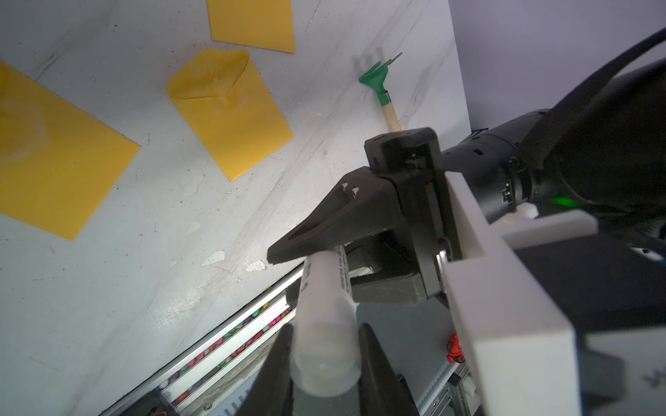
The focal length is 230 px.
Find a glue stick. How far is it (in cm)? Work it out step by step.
Pixel: (324, 288)
Endpoints: (325, 250), (325, 397)
Size in pixels = 397 − 250 = 147 px
Actual size ≈ 6.0 cm
Distance from the camera = focal length × actual size ÷ size in pixels = 230 × 6.0 ÷ 147 = 9.4 cm
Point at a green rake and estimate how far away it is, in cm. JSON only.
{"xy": [376, 78], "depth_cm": 41.1}
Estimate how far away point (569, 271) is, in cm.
5.7
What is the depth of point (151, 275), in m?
0.273
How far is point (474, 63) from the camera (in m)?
0.557
